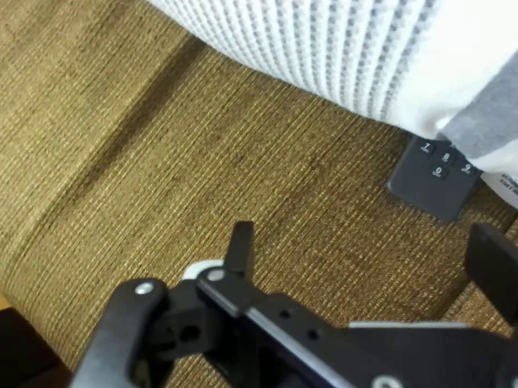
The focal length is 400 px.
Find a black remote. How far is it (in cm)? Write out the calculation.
Position in the image: (430, 185)
Endpoints: (401, 157), (468, 196)
Size in the image = sqrt((468 - 401)^2 + (196 - 157)^2) = 78 px
Real size ≈ 4.4 cm
Depth = focal length * real size / size in the image = 400 * 4.4 / 78 = 22.6 cm
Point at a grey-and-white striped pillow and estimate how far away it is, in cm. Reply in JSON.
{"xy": [503, 102], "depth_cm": 14.6}
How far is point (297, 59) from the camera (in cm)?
18.7
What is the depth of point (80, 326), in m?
0.275
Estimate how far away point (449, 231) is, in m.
0.248
